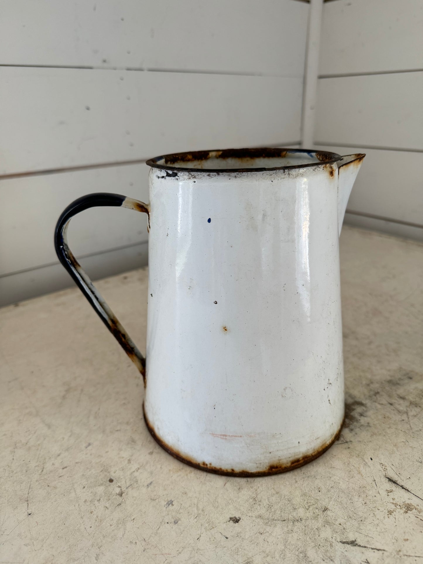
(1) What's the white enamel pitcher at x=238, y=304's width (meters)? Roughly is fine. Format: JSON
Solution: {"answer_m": 0.21}
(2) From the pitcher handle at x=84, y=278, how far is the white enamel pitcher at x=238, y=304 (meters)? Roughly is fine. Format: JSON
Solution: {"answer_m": 0.12}
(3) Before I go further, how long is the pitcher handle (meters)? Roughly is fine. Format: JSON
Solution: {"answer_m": 0.14}
